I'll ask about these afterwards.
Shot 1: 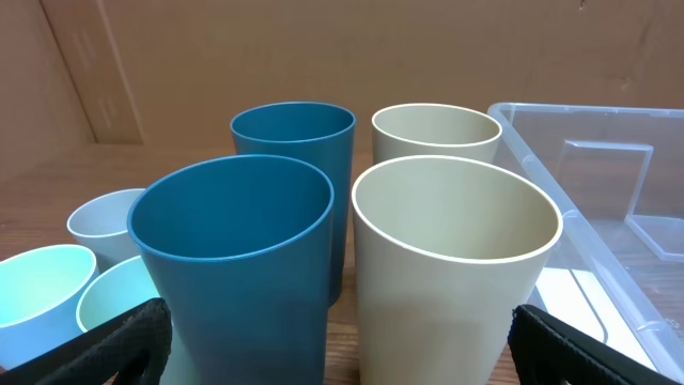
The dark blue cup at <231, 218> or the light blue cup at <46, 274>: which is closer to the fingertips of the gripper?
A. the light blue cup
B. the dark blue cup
B

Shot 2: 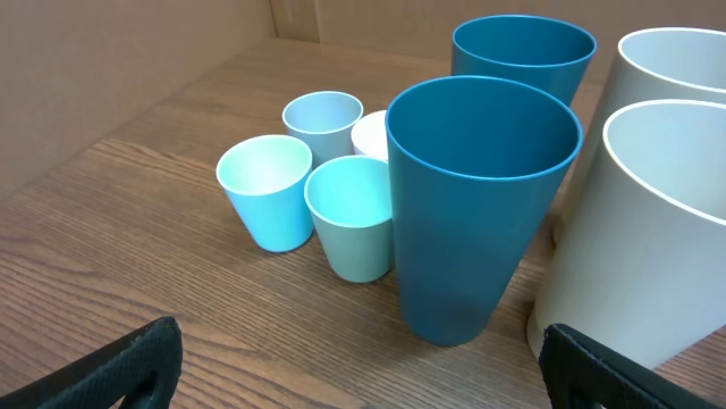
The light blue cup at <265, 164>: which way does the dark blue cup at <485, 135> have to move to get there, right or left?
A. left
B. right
A

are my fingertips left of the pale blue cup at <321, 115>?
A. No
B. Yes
A

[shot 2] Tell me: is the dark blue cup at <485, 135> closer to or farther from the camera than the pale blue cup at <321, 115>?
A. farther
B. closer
B

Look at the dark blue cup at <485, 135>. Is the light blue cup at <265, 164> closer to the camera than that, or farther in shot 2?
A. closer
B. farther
B

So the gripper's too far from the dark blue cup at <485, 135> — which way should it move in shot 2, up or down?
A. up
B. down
A

